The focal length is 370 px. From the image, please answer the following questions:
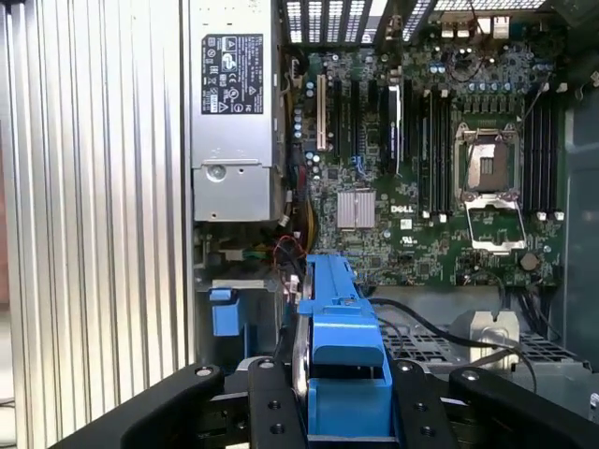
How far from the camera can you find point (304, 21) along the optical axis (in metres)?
0.385

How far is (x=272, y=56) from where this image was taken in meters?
0.305

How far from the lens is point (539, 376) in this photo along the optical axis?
367mm

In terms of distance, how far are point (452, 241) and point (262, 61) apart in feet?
0.988

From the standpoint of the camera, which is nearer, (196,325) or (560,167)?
(196,325)

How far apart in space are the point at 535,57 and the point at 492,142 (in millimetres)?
112

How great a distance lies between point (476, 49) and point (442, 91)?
72 millimetres

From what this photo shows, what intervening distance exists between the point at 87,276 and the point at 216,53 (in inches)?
13.74

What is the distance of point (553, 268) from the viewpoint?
17.56 inches

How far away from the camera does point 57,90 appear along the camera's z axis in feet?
1.572

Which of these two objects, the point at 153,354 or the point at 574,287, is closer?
the point at 574,287

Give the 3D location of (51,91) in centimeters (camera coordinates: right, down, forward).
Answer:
(-32.4, -18.2, 48.0)

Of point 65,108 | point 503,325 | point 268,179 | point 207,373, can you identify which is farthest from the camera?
point 65,108

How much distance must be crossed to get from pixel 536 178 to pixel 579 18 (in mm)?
167

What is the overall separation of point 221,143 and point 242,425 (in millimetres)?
240

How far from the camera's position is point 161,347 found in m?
0.487

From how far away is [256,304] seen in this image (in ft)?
1.136

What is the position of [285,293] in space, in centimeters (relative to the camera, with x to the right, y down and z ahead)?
(-1.4, 6.8, 39.7)

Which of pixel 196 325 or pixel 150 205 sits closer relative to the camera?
pixel 196 325

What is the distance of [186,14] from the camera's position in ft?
0.972

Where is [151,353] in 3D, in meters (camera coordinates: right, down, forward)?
(-0.194, 0.162, 0.485)

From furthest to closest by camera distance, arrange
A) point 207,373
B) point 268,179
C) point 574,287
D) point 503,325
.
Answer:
point 574,287
point 503,325
point 268,179
point 207,373

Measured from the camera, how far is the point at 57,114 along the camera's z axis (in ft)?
1.575
